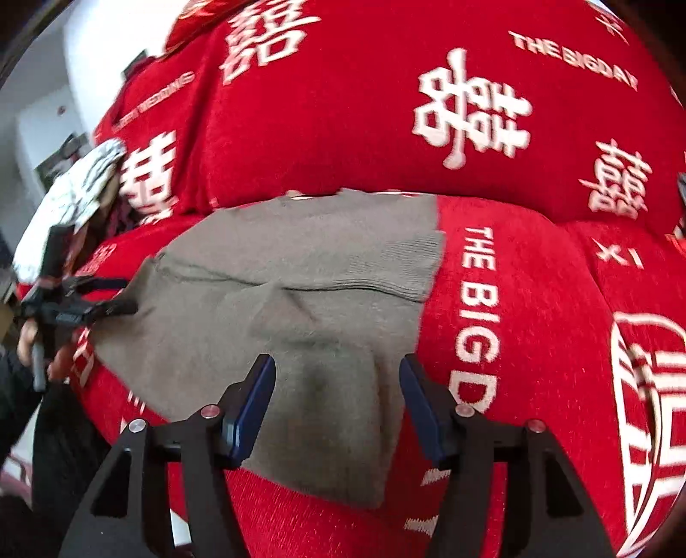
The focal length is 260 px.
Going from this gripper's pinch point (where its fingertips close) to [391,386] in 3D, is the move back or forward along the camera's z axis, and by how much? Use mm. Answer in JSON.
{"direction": "forward", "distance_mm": 24}

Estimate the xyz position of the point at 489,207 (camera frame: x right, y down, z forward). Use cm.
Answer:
(23.9, -13.4, 34.6)

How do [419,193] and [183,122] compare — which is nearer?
[419,193]

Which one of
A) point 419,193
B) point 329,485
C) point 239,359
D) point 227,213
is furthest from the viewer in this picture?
point 227,213

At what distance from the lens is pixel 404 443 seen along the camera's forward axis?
132mm

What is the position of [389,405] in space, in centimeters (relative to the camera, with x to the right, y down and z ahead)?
(3.2, 6.8, 14.6)

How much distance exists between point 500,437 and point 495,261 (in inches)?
8.71

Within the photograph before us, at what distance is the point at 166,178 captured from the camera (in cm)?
57.1

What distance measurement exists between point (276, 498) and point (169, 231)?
0.643m

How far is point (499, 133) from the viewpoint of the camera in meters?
0.288

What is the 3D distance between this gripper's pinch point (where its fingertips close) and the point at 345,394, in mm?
38

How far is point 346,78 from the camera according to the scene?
32.7cm

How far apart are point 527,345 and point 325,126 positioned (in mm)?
420

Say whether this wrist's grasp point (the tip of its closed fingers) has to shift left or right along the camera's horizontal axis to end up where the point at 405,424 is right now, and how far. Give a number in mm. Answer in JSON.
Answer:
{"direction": "right", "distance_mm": 40}

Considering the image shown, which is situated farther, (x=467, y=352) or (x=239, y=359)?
(x=239, y=359)

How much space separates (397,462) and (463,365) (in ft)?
0.253

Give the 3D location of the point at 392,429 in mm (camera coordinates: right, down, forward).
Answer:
(32, 79, 136)

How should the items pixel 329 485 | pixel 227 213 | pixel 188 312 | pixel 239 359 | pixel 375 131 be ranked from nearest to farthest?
pixel 329 485 → pixel 239 359 → pixel 188 312 → pixel 375 131 → pixel 227 213

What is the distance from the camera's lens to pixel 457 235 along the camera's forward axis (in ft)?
0.936

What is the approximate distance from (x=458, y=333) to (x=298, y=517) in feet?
0.544

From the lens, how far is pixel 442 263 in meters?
0.245

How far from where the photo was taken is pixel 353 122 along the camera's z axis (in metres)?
0.362

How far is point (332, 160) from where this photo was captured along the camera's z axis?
41.5 cm

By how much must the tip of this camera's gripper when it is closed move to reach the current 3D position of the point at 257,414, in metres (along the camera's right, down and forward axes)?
(-0.031, 0.009, -0.041)

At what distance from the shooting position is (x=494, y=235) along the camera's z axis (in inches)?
10.84

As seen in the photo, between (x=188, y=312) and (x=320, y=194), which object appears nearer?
(x=188, y=312)

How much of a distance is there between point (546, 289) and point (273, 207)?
1.409 feet
